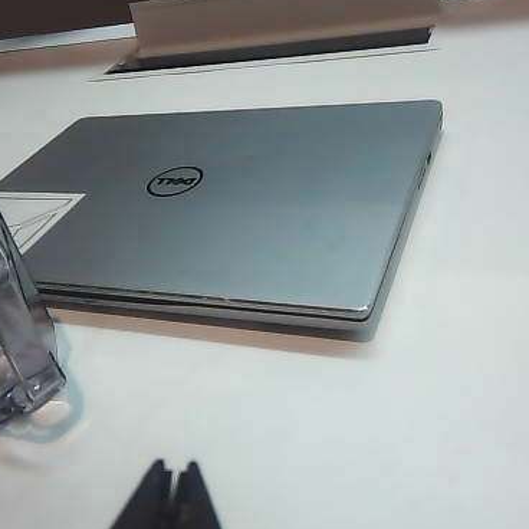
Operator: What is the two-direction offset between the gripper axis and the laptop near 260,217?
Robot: right 1.7 cm, down 11.0 cm
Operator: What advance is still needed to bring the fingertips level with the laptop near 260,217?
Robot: 26.9 cm
